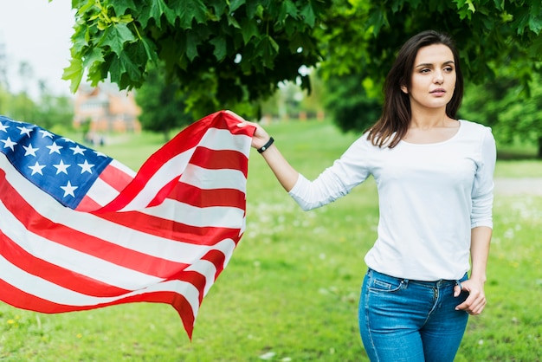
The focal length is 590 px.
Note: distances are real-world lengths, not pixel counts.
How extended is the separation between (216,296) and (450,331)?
4.84 meters

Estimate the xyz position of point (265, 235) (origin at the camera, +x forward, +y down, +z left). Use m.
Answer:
(11.38, 1.04, 0.11)

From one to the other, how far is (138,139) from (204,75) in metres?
54.6

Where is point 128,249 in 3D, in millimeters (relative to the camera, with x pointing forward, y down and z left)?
(3707, 430, 889)

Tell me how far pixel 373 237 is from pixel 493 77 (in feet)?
20.3

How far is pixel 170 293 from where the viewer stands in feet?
12.3

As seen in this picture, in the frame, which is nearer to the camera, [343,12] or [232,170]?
[232,170]

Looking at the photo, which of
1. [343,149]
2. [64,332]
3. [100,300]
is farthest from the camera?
[343,149]

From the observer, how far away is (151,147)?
43.3 metres

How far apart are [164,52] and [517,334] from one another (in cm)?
427

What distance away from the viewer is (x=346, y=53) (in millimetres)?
6820

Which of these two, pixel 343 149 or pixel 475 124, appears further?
pixel 343 149

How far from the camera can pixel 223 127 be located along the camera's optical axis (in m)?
3.53

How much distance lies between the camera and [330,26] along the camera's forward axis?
6305 mm

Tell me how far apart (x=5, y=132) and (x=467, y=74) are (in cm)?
341

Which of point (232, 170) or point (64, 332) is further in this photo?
point (64, 332)

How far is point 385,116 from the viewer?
119 inches

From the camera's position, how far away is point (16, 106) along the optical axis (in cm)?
7081

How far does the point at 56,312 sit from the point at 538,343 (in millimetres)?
4135

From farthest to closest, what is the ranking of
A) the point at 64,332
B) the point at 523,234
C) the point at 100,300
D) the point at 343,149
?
the point at 343,149 > the point at 523,234 > the point at 64,332 > the point at 100,300

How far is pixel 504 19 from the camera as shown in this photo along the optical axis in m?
4.63

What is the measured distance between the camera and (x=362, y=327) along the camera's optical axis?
9.68 feet

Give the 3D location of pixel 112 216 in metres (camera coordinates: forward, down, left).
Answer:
(3.70, 0.22, 0.98)
